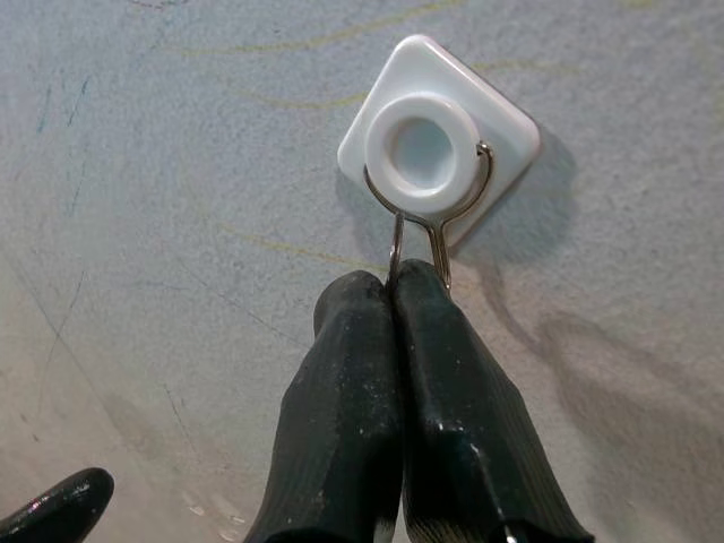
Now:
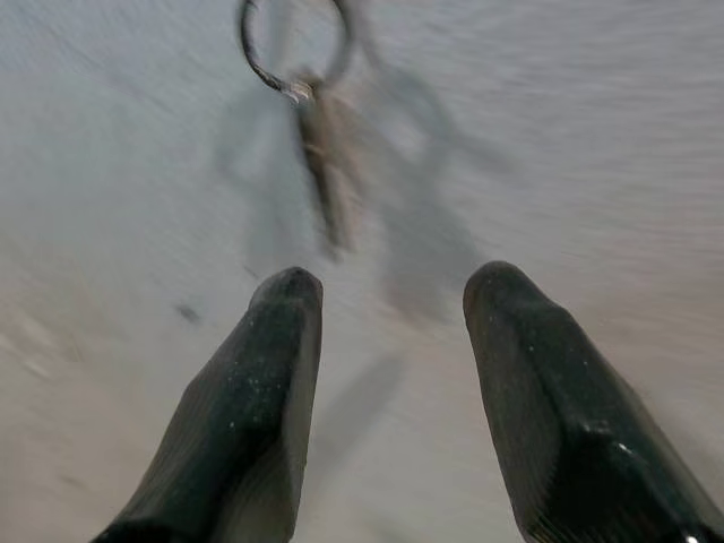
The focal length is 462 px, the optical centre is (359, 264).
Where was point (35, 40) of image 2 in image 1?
[243, 306]
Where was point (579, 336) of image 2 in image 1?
on the gripper
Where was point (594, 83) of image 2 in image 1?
out of view
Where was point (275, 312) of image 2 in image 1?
on the gripper
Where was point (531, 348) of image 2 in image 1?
on the gripper
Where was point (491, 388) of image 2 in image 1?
on the gripper
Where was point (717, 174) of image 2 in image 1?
out of view
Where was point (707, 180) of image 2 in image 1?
out of view
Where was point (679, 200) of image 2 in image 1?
out of view
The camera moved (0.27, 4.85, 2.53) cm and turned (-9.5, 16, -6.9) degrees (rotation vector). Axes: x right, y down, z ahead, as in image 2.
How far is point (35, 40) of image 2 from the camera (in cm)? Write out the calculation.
Same point in image 1: (243, 306)
Lens distortion: small
With the camera's turn undone = (243, 306) rotated by (9.5, -16, 6.9) degrees = (91, 205)
Parallax in y = 205 - 40 = 165 px
Pixels from centre = 205 - 264 = -59 px
Depth = (focal length × move down - pixels from centre × move ahead) / parallax = (462 × 4.85 - (-59) × 2.53) / 165 = (2240.7 - (-149.27)) / 165 = 2389.97 / 165 = 14.5 cm
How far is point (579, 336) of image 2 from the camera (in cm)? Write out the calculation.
Same point in image 1: it moves with the camera, so can't triangulate
Depth by eye ≈ 7.7 cm
